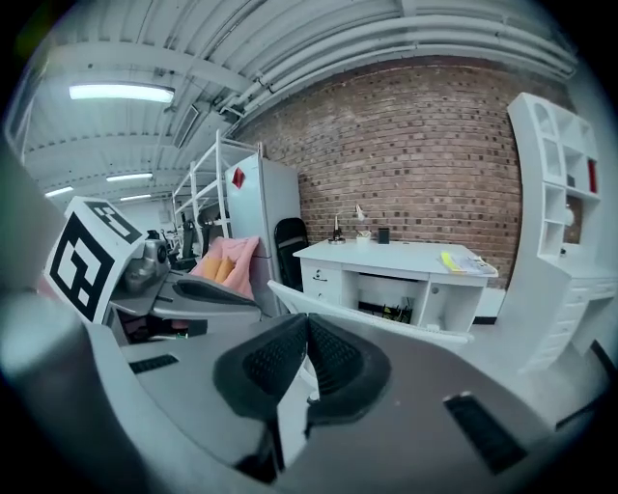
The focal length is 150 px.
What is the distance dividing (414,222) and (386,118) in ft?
3.09

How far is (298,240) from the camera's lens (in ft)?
4.80

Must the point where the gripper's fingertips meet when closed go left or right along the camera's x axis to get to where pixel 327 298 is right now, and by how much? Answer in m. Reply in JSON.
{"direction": "right", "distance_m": 0.132}

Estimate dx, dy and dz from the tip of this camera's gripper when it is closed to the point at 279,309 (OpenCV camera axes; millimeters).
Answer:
(-294, 600, 1221)

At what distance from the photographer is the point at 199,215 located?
4.311 ft

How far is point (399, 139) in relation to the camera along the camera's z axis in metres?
0.95

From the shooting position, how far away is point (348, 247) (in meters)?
1.12

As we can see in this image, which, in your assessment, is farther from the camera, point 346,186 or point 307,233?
point 307,233

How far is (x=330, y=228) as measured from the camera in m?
1.49

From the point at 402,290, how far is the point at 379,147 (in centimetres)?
126.2

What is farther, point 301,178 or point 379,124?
point 301,178

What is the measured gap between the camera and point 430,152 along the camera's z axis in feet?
2.80

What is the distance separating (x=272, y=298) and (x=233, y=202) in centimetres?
99.7

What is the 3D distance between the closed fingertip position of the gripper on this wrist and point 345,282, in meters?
0.93

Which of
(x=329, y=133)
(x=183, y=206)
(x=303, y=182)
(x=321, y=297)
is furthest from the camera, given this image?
(x=183, y=206)

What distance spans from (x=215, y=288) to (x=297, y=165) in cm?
166.1

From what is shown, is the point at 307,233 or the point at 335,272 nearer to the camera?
the point at 335,272

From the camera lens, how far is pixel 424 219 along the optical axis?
100.6 cm

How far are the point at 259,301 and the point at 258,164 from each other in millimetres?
1275

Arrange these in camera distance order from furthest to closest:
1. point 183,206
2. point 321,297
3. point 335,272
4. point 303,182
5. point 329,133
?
point 183,206 → point 303,182 → point 329,133 → point 321,297 → point 335,272

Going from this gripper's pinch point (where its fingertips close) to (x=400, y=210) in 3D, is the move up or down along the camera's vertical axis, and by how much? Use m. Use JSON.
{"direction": "up", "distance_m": 0.318}

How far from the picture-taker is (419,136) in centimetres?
85.9

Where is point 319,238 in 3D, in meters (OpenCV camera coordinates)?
(0.095, -0.038, 1.592)

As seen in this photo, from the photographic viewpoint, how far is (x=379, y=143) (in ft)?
3.45

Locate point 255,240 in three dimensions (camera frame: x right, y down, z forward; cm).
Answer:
(-44.6, -1.2, 113.7)

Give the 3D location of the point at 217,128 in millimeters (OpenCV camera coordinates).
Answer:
(-1533, -1880, 1800)

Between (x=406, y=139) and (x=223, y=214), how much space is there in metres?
1.84
